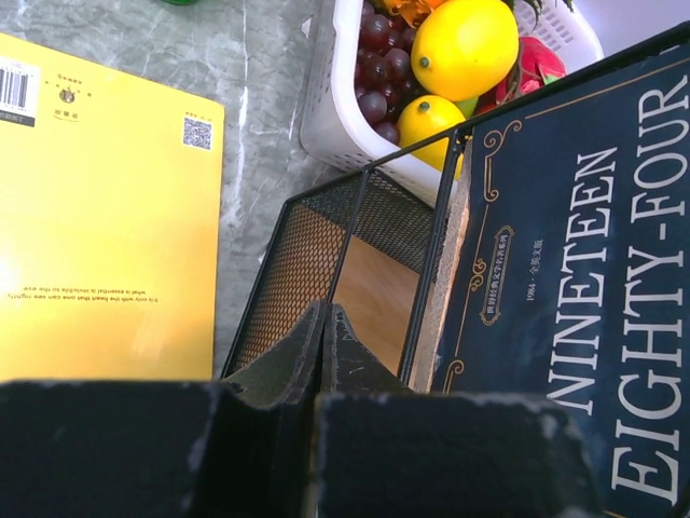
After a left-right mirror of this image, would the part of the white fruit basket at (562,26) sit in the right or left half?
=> Left.
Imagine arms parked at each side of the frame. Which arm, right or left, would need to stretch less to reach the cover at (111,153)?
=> Left.
